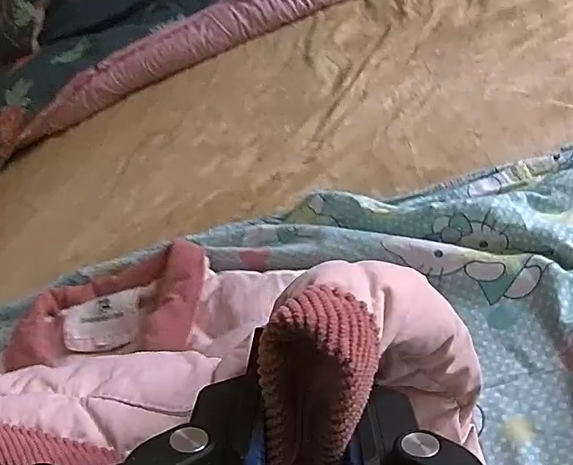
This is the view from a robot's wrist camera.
**Question:** Could you figure out which of the spot at 13,5 and the spot at 561,94 is farther away? Tell me briefly.
**Answer:** The spot at 13,5, I'd say.

**Question:** Using depth, how far is the spot at 519,30 from the spot at 4,322? Tell me briefly.
**Answer:** Roughly 771 mm in a straight line.

**Question:** whats closer to the camera the spot at 165,17 or the spot at 519,30
Tell me briefly.
**Answer:** Should be the spot at 519,30.

**Question:** How much depth separates the spot at 571,342 from the spot at 4,322? Tell me briefly.
**Answer:** 274 mm more distance.

**Question:** Find the distance between the spot at 344,215 and the camera. Tell me briefly.
**Answer:** Roughly 413 mm.

**Question:** What's the distance between the spot at 571,342 and the spot at 13,5? Answer in a sentence.
**Answer:** I get 1467 mm.

